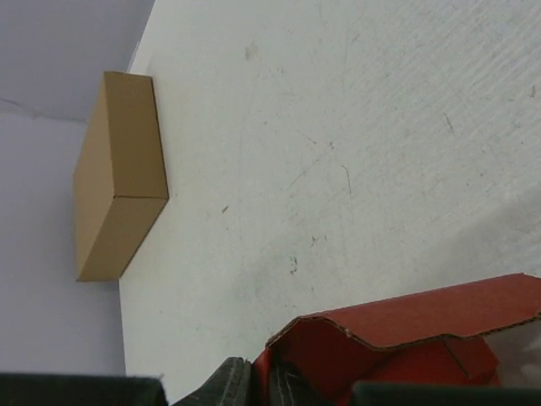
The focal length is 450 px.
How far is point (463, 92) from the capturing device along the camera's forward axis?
0.602 feet

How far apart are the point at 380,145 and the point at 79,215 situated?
55.0 cm

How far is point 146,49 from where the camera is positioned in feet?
2.010

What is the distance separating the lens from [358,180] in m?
0.238

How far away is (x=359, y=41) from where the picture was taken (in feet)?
0.785

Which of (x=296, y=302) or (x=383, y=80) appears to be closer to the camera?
(x=383, y=80)

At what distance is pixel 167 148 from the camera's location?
51.6 centimetres

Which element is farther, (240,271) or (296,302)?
(240,271)

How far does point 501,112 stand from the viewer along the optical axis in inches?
6.66

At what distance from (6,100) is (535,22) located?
813 mm

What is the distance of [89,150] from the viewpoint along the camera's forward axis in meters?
0.602

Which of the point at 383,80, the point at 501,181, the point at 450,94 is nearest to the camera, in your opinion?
the point at 501,181

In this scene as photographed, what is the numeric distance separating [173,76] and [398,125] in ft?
1.173

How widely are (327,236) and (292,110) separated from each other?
8.9 centimetres

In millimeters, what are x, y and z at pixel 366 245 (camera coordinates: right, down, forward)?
(49, 21, 231)

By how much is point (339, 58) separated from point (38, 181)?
0.660 m

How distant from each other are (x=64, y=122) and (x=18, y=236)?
237 mm

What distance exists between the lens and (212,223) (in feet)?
1.319

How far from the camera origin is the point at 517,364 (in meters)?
0.162

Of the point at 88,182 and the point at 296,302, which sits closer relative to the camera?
the point at 296,302

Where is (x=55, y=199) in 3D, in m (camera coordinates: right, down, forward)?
(-0.363, -0.006, 0.750)

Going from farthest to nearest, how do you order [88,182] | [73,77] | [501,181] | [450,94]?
[73,77] → [88,182] → [450,94] → [501,181]

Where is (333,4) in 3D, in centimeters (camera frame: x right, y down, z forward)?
(3.6, -11.6, 25.9)
